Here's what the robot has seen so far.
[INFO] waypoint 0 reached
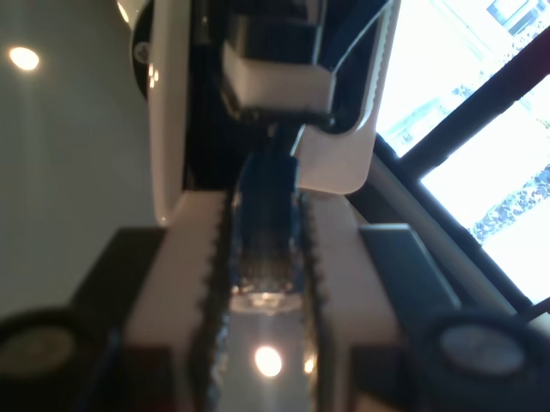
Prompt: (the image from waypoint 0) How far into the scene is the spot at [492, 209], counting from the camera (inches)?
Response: 102.3 inches

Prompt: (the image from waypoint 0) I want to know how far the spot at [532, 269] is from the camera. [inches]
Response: 94.5 inches

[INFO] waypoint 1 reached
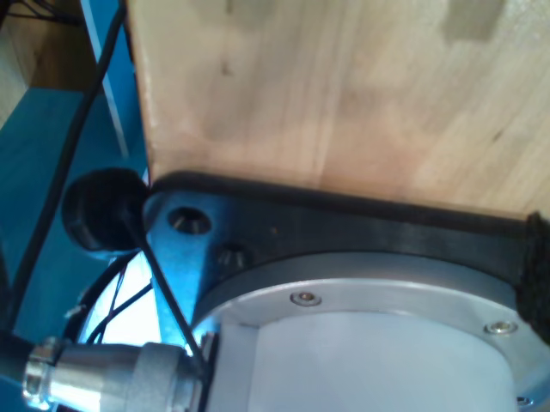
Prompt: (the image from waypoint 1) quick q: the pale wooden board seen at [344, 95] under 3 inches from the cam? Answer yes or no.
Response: No

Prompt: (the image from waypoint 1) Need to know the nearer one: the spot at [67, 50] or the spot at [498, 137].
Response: The spot at [498, 137]

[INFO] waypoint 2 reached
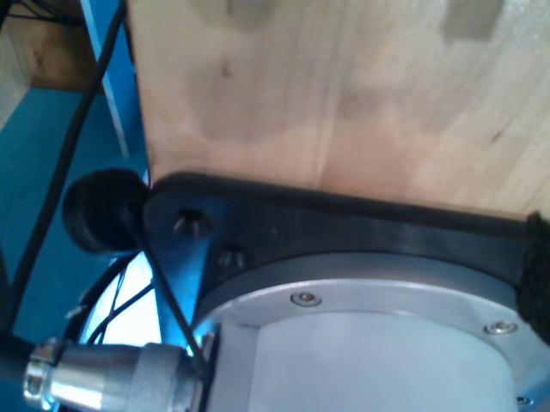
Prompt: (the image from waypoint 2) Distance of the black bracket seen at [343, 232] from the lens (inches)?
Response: 5.0 inches

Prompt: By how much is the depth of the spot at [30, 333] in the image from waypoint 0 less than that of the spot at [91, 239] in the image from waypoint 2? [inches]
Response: 2.3 inches

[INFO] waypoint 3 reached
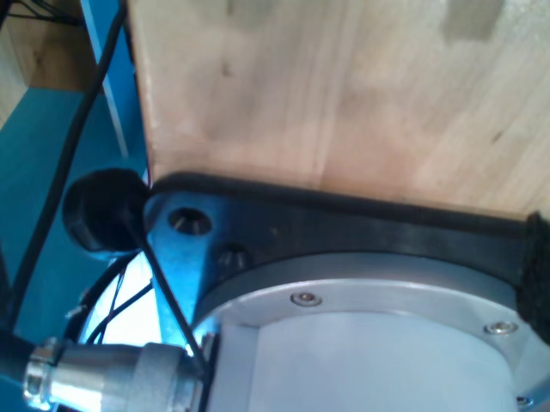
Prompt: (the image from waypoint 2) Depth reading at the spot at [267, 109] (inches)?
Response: 4.2 inches

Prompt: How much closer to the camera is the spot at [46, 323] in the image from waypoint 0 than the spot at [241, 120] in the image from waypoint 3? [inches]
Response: 1.3 inches

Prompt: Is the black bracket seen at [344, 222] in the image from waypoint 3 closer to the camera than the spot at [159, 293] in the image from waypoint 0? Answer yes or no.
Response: No

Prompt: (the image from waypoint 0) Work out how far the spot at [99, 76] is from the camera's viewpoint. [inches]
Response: 68.2 inches

